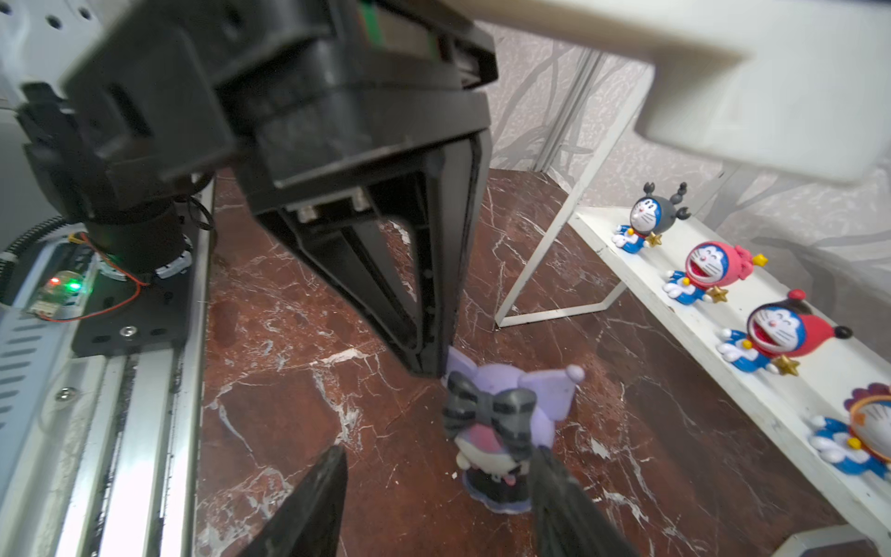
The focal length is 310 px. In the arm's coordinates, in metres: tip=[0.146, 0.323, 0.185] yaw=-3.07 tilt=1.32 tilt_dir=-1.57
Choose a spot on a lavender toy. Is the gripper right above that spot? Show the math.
Lavender toy: at (506, 407)
Going straight down, the gripper lands: below the image
Error right in the image ≈ 0.020 m
Error up in the image ≈ 0.010 m
Image right, in the arm's axes = (cos(yaw), sin(yaw)) = (cos(-3.07), sin(-3.07)) = (-0.997, -0.072)
Image up, in the arm's axes = (-sin(yaw), cos(yaw)) = (0.072, -0.997)
Move = error right × image right + error up × image up = 0.020 × (-0.997, -0.072) + 0.010 × (0.072, -0.997) = (-0.019, -0.011) m
New position = tip + move = (0.146, 0.323) + (-0.019, -0.011) = (0.127, 0.312) m
Length of the move = √((-0.019)² + (-0.011)²) = 0.022 m
Lined up (within 0.02 m)? 0.022 ≥ 0.02, so no
